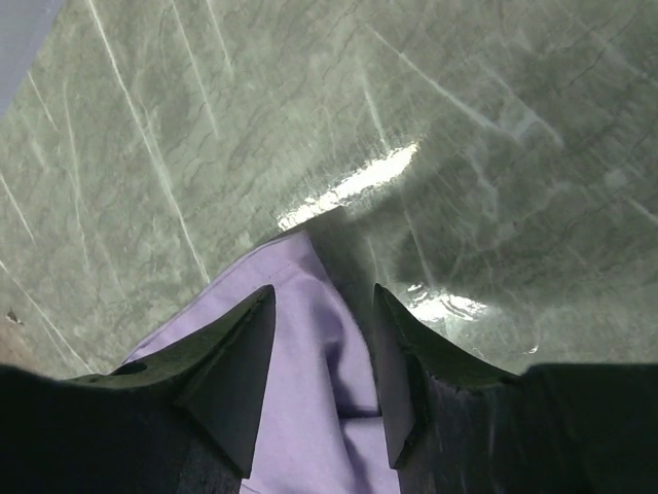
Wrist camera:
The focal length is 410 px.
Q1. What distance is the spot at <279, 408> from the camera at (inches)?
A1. Looks like 8.3 inches.

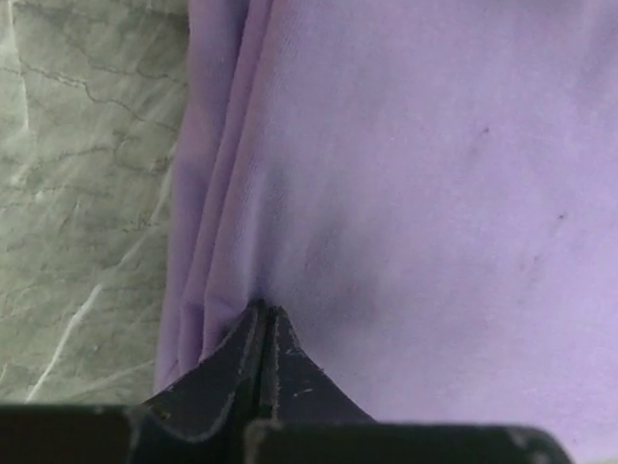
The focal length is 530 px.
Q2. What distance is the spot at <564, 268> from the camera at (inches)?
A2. Looks like 7.4 inches.

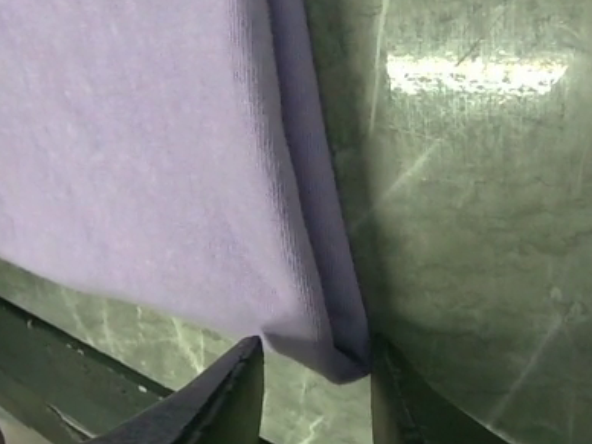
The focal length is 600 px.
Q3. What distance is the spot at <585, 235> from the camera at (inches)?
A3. Looks like 3.9 inches.

